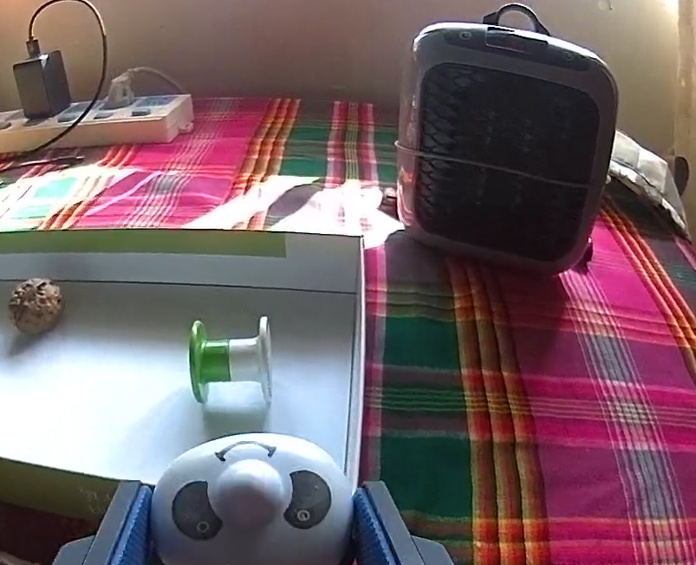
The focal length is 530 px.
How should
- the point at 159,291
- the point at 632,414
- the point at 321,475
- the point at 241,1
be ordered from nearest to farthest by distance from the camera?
1. the point at 321,475
2. the point at 632,414
3. the point at 159,291
4. the point at 241,1

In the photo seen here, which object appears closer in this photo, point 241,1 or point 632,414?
point 632,414

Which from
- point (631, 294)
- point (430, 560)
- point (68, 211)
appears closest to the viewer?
point (430, 560)

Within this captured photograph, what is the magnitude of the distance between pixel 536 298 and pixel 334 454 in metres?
0.16

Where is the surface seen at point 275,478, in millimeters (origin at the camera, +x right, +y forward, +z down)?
(-14, 102, 39)

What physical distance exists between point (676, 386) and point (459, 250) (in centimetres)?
14.4

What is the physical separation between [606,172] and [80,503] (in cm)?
28.6

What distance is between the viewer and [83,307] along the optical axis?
25.5 centimetres

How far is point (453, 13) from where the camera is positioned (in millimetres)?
521

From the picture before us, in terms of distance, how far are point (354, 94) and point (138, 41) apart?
26.0cm

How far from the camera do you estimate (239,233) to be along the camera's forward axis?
255 mm

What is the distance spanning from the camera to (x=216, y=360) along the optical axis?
0.659 feet

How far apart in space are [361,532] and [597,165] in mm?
226

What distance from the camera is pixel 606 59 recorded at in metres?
0.52

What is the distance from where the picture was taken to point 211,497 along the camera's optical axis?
10.0cm

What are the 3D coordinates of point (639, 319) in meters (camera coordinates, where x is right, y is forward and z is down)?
(0.174, 0.283, 0.015)

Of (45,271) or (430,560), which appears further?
(45,271)

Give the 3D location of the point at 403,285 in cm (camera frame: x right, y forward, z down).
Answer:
(3.0, 28.8, 0.1)

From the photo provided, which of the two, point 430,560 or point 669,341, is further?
point 669,341

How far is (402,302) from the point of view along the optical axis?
27.5cm

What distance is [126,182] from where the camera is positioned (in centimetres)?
37.7

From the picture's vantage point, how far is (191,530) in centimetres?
9.7

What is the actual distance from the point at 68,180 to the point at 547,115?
1.141ft
